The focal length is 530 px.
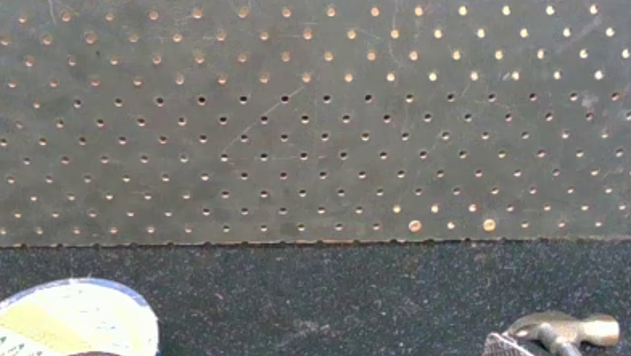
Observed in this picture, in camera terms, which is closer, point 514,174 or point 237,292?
point 237,292

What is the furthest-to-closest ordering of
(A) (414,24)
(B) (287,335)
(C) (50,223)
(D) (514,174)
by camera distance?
1. (D) (514,174)
2. (C) (50,223)
3. (A) (414,24)
4. (B) (287,335)

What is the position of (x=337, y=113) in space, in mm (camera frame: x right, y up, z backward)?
(12, 40, -331)

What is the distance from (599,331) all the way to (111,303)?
0.825 ft

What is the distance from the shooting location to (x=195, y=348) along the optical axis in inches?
11.00

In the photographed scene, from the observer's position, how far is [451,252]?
0.370 m

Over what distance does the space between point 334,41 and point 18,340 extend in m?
0.233

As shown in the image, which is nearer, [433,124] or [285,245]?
[433,124]

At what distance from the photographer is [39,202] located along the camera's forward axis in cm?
33.0

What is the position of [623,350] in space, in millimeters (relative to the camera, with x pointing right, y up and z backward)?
(161, -91, -303)

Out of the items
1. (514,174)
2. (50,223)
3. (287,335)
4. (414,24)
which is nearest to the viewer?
(287,335)

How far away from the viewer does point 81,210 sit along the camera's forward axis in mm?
336

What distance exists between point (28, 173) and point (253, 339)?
0.181 m

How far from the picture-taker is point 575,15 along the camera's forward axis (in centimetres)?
32.6

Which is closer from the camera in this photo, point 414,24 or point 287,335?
point 287,335

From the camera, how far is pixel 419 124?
0.341 metres

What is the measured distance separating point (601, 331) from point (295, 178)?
186 mm

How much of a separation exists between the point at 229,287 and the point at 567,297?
0.202 meters

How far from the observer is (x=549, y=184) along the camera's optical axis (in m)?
0.371

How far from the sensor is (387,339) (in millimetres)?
297

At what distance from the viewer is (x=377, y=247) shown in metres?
0.370

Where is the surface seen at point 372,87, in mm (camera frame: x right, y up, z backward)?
(33, 54, -327)
